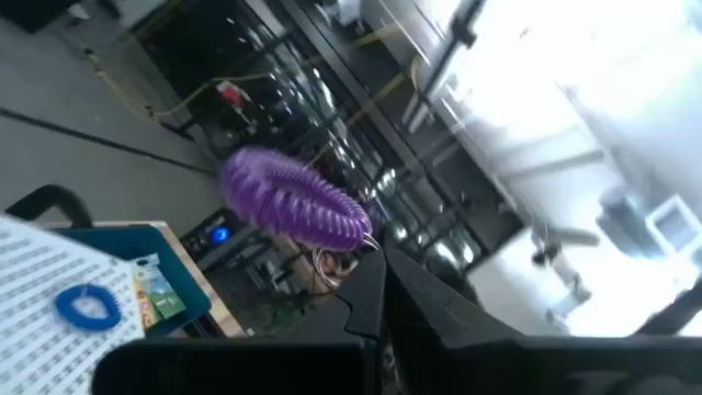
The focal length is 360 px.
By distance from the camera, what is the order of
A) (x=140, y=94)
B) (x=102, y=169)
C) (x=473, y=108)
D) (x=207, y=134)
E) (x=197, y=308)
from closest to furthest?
(x=197, y=308), (x=102, y=169), (x=473, y=108), (x=140, y=94), (x=207, y=134)

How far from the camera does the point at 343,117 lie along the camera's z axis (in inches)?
178.30

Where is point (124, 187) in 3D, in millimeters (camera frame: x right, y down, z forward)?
(-1650, -100, 2540)

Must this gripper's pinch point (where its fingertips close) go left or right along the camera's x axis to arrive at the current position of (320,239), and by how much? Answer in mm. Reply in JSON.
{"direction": "left", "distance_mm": 20}

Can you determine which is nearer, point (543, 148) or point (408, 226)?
point (543, 148)

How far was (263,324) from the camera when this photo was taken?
8.759 ft

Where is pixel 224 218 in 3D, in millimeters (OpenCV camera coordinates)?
(-914, 127, 2514)

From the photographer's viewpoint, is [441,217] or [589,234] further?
[441,217]

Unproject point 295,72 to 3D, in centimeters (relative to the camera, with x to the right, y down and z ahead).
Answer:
(-74.7, -165.7, 458.8)

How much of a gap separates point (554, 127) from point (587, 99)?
46.3cm

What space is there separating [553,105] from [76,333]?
3.38m

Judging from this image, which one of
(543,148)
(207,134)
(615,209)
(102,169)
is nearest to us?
(102,169)

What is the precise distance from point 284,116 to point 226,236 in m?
2.48

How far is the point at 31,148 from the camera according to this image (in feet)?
6.45

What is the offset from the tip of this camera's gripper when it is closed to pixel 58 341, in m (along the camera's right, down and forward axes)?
(-0.236, 0.089, 0.159)

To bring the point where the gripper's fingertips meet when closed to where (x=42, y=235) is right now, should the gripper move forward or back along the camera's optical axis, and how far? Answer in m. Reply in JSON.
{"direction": "forward", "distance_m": 0.210}

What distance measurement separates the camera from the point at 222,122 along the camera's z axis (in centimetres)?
456.8

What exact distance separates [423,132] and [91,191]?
3480 mm

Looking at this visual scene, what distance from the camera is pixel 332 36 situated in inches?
181.56

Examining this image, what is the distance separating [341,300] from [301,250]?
2.01 meters

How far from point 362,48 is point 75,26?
10.547ft

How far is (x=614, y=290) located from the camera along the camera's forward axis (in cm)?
356.2

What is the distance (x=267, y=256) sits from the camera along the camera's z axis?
10.230 feet

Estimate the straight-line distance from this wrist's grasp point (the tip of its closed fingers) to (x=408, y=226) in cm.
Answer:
437.9

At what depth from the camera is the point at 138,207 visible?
2523 mm

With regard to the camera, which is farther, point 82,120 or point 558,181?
point 558,181

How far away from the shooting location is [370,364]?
38 millimetres
